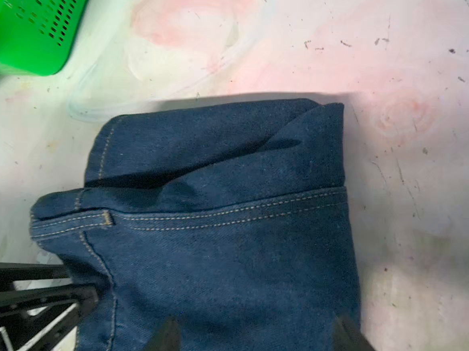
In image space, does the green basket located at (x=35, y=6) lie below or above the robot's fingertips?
above

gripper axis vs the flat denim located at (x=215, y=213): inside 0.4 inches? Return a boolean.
false

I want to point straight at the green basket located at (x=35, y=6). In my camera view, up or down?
up

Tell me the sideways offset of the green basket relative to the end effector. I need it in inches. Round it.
10 to the left

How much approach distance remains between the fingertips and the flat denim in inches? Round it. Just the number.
3

